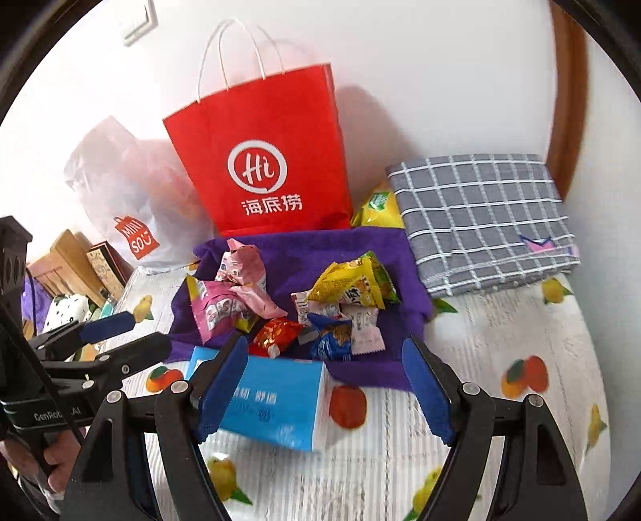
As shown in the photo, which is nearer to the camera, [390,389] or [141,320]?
[390,389]

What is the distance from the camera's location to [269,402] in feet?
0.651

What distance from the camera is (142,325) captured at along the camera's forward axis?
0.355 metres

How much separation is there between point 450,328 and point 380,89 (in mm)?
377

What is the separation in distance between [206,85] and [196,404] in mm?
468

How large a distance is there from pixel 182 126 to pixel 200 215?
0.177 meters

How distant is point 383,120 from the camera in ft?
1.166

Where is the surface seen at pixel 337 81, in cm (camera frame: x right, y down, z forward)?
(1.9, -30.9, 31.0)

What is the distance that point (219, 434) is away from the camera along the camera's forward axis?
229 mm

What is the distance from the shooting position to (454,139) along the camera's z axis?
35.9cm

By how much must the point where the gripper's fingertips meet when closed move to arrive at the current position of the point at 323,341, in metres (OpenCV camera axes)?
(-0.004, 0.038, 0.133)

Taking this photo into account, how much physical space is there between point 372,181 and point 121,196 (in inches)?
17.56

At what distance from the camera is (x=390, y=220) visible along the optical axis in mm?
359

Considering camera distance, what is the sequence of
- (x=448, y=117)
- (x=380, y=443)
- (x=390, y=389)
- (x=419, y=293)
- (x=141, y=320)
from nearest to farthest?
(x=380, y=443) → (x=390, y=389) → (x=419, y=293) → (x=448, y=117) → (x=141, y=320)

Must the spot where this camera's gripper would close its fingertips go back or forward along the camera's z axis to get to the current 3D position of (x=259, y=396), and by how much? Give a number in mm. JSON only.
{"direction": "forward", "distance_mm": 74}

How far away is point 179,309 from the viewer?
31.4 centimetres

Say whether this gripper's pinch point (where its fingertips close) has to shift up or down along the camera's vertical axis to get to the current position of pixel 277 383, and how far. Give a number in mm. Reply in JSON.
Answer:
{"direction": "down", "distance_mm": 67}

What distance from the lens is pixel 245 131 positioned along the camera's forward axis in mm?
259

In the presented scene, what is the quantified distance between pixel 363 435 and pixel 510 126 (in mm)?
562

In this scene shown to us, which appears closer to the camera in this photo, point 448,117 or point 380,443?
point 380,443

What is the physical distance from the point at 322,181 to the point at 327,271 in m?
0.123

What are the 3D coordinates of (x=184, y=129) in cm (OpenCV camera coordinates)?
(-19.0, -19.2, 24.9)

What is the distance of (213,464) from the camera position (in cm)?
20.3

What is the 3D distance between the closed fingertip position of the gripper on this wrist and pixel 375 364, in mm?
127

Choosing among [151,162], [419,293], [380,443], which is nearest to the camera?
[380,443]

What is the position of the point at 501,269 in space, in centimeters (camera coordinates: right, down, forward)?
(24.2, -0.4, 27.7)

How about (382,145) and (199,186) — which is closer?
(199,186)
